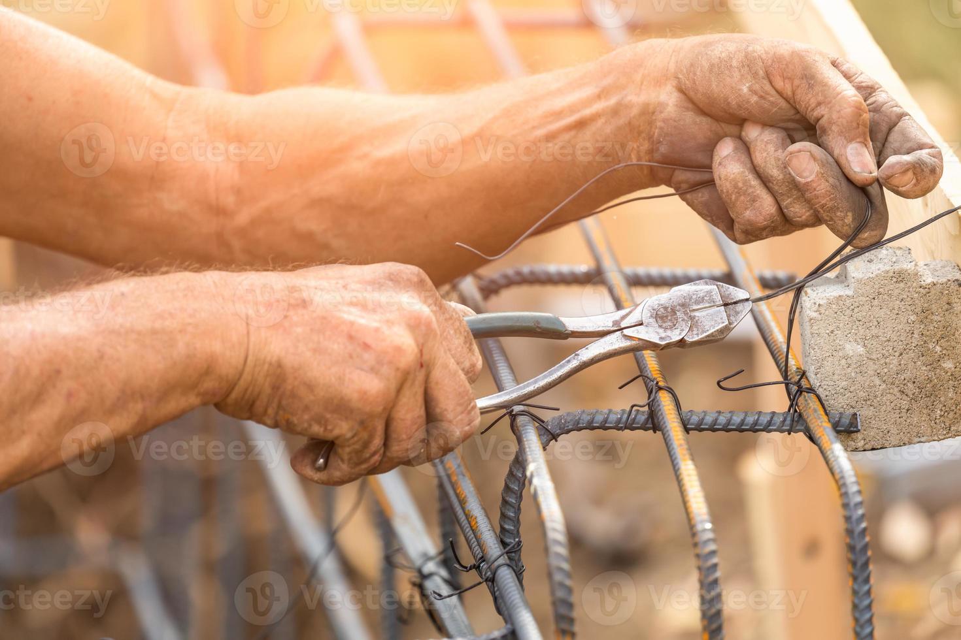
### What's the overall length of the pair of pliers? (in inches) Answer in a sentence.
The physical length of the pair of pliers comes to roughly 9.1 in.

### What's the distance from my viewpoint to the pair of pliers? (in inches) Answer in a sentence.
The scene depth at the pair of pliers is 27.5 in.

